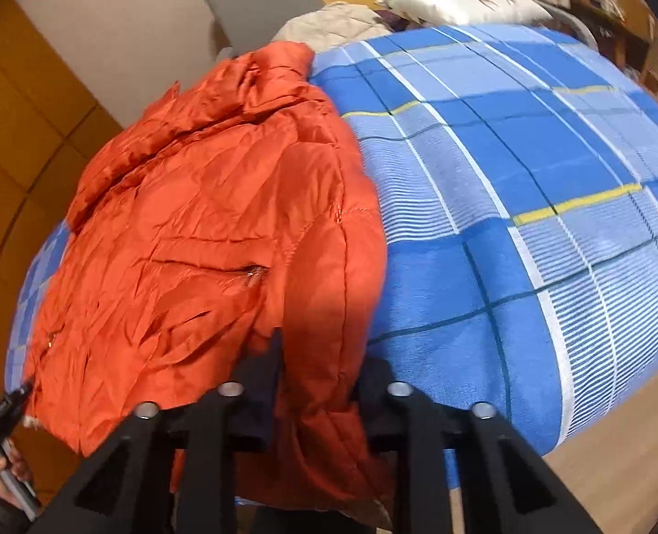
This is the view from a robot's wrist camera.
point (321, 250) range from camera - 0.112 m.
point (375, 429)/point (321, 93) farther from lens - Point (321, 93).
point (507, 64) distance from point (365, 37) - 0.644 m.
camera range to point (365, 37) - 0.672 m.
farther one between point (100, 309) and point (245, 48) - Point (245, 48).
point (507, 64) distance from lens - 0.241 m.
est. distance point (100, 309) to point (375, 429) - 0.229 m.
